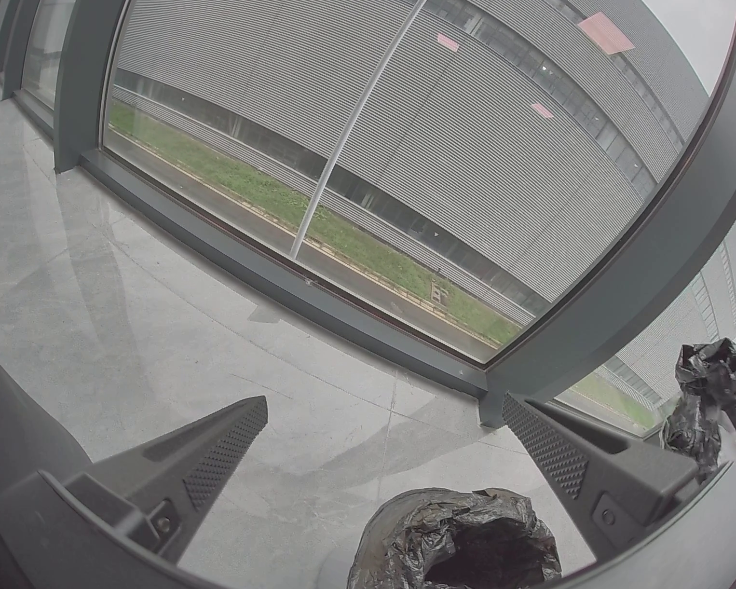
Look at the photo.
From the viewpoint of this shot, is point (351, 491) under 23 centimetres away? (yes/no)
no
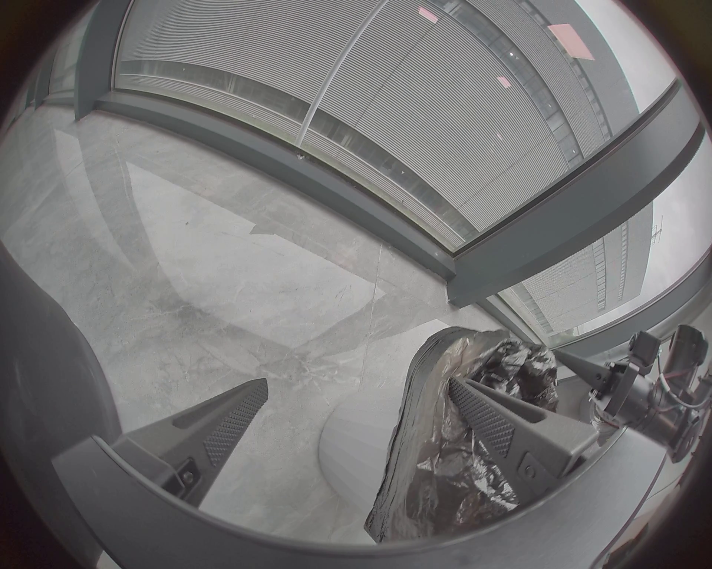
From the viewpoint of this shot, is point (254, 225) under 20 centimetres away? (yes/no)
no
